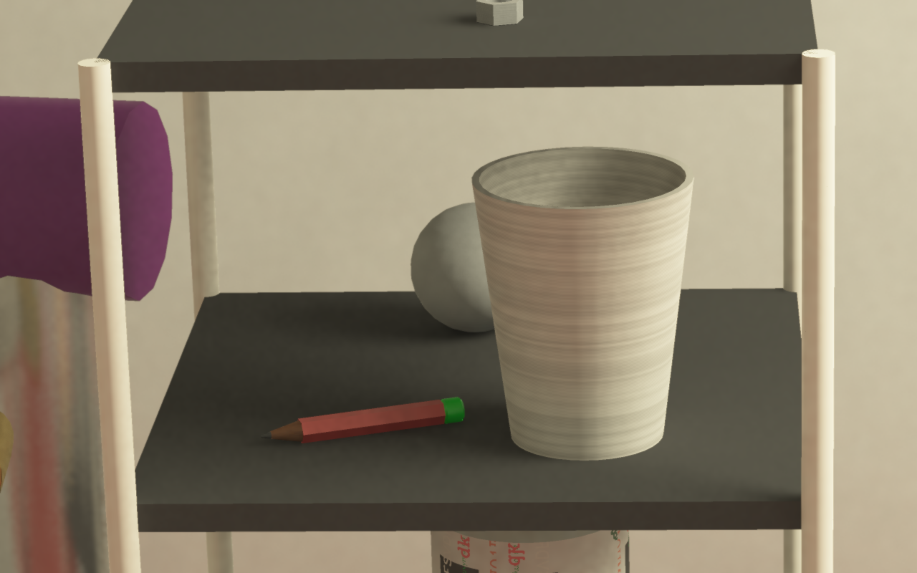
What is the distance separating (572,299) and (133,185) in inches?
13.05

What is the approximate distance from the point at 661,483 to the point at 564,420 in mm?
49

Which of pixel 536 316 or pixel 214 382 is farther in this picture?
pixel 214 382

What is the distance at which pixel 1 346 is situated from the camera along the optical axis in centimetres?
167.4

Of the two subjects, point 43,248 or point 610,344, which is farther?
point 43,248

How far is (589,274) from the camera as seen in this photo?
54.81 inches

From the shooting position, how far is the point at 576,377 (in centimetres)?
141.1

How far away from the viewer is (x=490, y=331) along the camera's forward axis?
1.581 metres

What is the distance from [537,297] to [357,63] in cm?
12.9

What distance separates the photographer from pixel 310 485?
1.409m

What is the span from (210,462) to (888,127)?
73.9cm

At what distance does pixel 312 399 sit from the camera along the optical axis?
1504 millimetres

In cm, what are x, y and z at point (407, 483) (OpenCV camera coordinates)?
(-2.0, 7.7, 140.7)

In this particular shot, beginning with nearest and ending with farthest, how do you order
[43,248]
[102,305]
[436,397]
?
[102,305], [436,397], [43,248]

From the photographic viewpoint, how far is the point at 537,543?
1478mm

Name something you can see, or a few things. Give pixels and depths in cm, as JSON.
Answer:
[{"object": "pencil", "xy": [371, 421], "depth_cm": 145.7}, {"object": "nut", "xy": [499, 12], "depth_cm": 137.5}]

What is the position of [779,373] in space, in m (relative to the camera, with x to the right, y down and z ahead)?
(0.136, 0.037, 1.518)

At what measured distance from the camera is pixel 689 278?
6.956 feet
